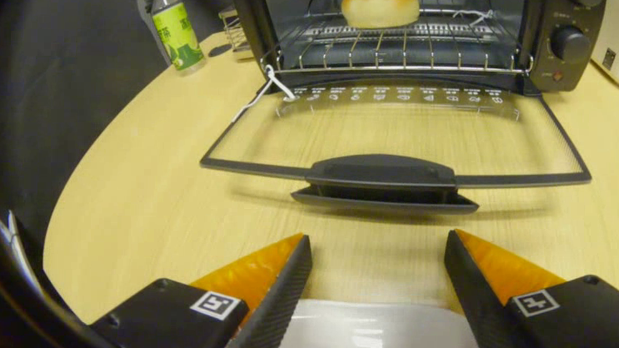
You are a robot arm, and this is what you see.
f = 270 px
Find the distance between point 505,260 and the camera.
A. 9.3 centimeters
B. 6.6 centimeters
A. 9.3 centimeters
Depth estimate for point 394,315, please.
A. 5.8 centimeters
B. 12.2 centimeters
B. 12.2 centimeters
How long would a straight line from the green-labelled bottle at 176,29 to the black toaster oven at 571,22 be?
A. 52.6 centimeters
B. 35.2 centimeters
A. 52.6 centimeters
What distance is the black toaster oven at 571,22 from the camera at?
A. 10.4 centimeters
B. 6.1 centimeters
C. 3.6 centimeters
A. 10.4 centimeters
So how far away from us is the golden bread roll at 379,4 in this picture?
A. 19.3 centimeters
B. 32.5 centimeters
A. 19.3 centimeters
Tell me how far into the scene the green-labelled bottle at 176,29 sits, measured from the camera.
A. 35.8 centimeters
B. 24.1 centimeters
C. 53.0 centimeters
A. 35.8 centimeters
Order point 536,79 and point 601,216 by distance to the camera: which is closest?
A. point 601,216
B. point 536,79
A. point 601,216
